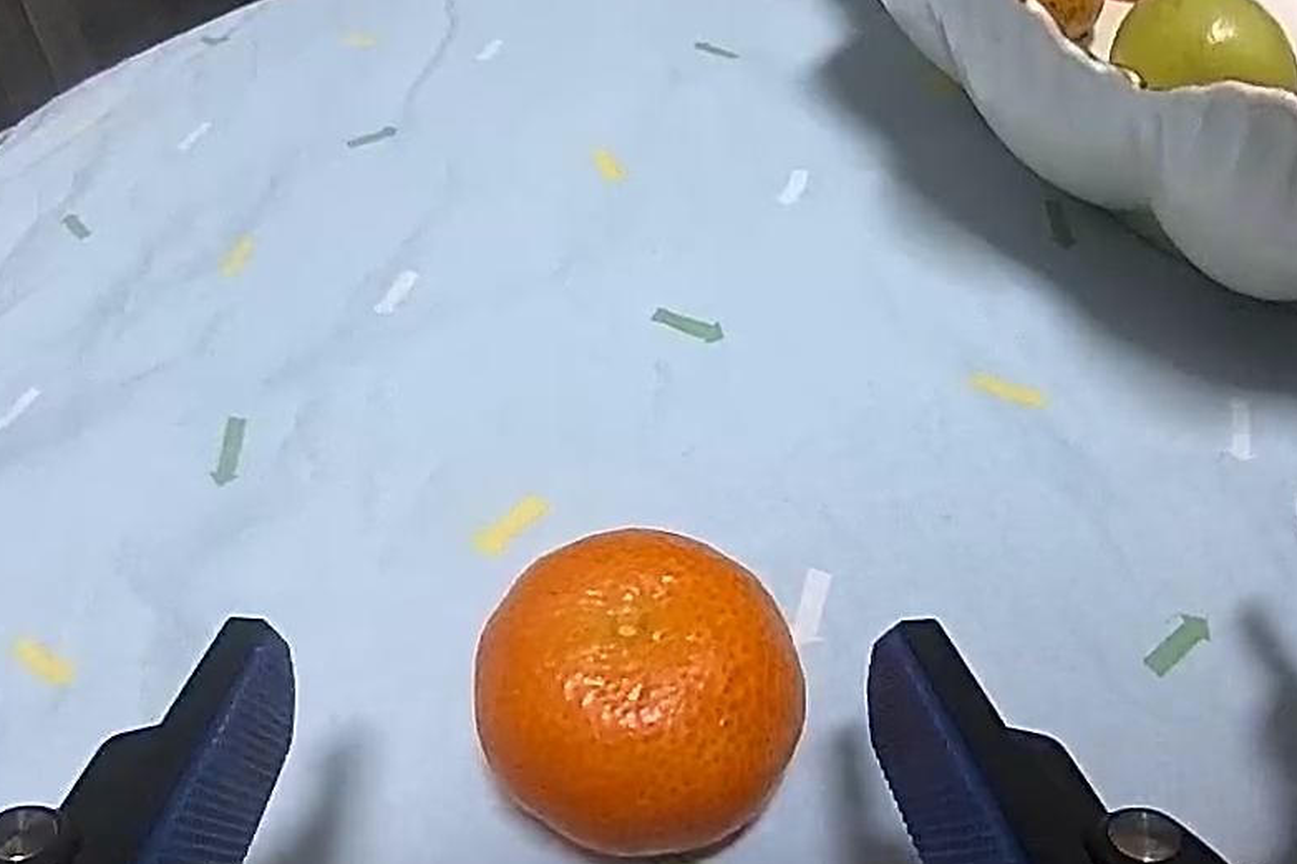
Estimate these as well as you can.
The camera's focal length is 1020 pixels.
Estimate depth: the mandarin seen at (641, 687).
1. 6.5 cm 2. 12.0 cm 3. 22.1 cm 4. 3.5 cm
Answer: 2
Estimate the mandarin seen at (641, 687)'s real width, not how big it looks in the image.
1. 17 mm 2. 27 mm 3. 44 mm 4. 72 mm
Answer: 3
